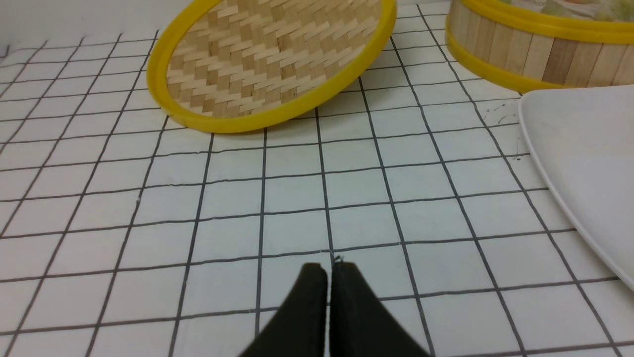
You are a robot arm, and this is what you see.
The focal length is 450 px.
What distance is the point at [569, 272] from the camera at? 0.274 meters.
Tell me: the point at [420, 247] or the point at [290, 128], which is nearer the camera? The point at [420, 247].
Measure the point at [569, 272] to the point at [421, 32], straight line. 0.343 meters.
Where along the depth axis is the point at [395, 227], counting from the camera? 0.308 meters.
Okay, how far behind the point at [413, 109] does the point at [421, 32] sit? 0.115 meters.
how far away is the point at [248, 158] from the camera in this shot 0.373 meters.
